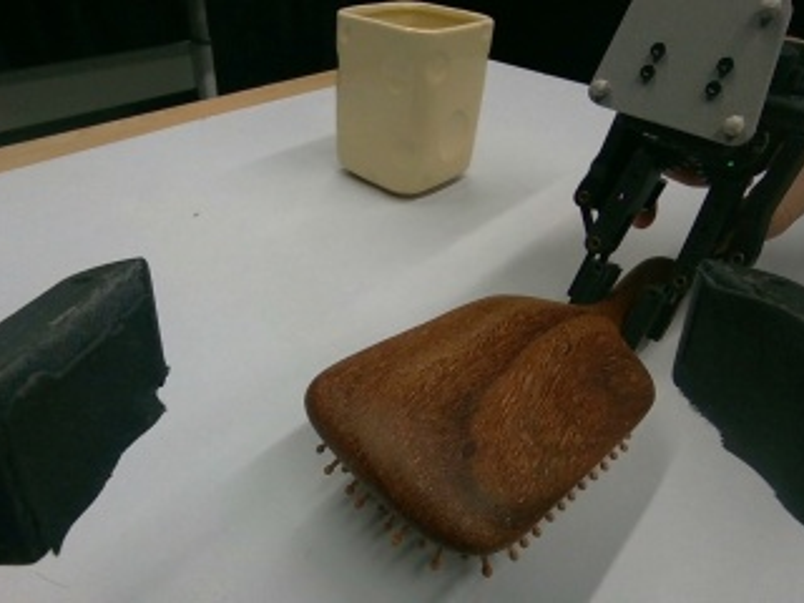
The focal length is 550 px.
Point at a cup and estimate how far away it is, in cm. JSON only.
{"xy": [413, 43], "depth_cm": 31.6}
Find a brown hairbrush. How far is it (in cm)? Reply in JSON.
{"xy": [483, 408], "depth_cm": 16.8}
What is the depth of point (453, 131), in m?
0.37
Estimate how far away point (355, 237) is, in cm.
33.9
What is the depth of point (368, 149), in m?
0.37
